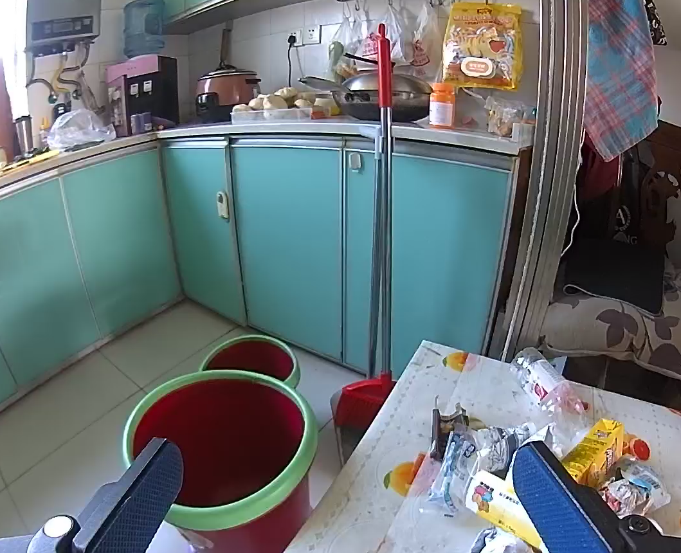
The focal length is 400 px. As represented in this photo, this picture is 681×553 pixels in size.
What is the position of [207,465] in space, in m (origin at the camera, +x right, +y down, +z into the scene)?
(-0.217, 0.298, 0.556)

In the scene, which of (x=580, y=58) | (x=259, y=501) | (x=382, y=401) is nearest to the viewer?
(x=259, y=501)

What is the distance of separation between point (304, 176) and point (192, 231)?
2.014 feet

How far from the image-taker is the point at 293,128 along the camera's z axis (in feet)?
3.248

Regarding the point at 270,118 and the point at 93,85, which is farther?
the point at 93,85

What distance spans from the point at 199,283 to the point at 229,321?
204 mm

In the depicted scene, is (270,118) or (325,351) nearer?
(270,118)

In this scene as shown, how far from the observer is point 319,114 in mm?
1158

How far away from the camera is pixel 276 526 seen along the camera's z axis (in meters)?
0.387

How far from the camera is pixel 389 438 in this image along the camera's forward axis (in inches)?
18.30

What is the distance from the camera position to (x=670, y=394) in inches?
34.95

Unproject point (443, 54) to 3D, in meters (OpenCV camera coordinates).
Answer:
(0.323, -0.725, 1.100)

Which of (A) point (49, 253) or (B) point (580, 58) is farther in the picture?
(A) point (49, 253)

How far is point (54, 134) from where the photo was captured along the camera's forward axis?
3.678ft

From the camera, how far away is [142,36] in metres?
1.413

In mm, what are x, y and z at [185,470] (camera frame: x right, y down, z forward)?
(-241, 292, 520)

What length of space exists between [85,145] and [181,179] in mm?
416

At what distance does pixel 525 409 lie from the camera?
1.632 feet

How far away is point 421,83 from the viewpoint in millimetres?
1003

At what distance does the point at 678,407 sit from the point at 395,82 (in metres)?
1.242

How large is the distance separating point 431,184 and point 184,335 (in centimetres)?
109.8

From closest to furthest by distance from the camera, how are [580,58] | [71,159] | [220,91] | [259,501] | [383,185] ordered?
[259,501] → [580,58] → [383,185] → [71,159] → [220,91]

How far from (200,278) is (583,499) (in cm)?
158.7
